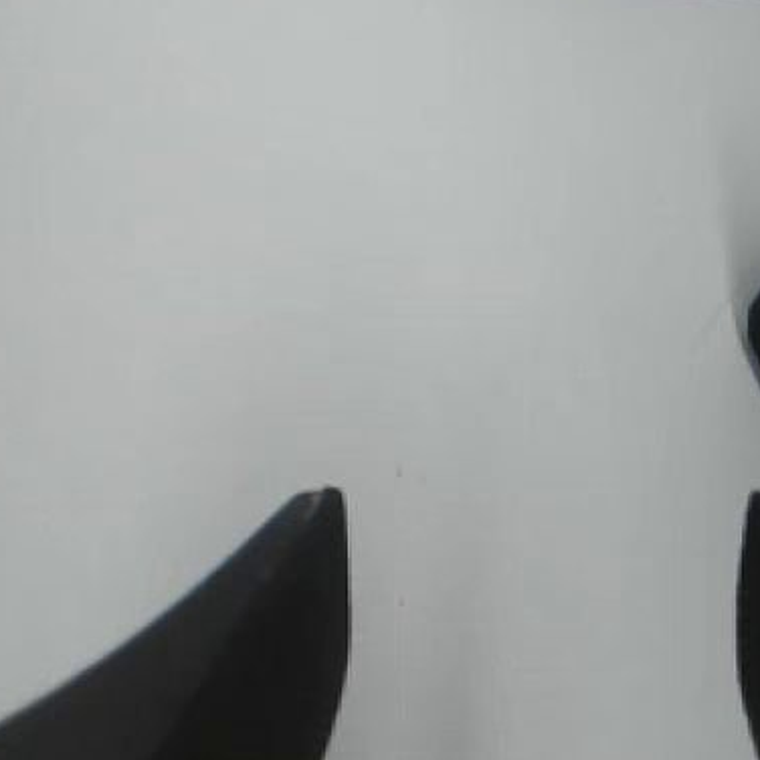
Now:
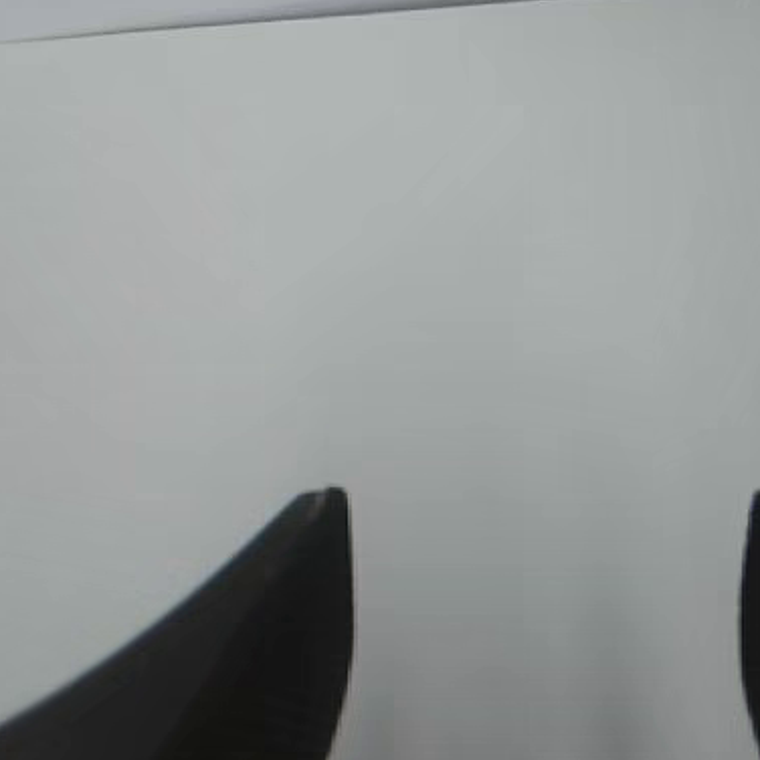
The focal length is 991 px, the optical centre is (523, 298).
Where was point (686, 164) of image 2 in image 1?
[573, 88]
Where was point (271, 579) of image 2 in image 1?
on the gripper
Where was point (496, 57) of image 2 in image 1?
[454, 0]
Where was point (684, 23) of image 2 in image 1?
out of view
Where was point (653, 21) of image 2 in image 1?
out of view
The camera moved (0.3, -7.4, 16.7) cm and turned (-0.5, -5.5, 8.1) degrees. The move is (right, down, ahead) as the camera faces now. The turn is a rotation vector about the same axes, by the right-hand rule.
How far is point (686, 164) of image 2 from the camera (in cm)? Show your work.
Match in image 1: (573, 88)
Lens distortion: small
With the camera's turn undone = (573, 88) rotated by (0.5, 5.5, -8.1) degrees = (638, 65)
Parallax in y = 65 - 164 = -99 px
Pixels from centre = 65 - 298 = -233 px
Depth = (focal length * move down - pixels from centre * move ahead) / parallax = (991 * (-7.4) - (-233) * 16.7) / (-99) = (-7333.4 - (-3891.1)) / (-99) = -3442.3 / (-99) = 34.8 cm
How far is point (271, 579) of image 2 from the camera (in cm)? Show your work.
Match in image 1: it moves with the camera, so can't triangulate
Depth ~ 9.4 cm
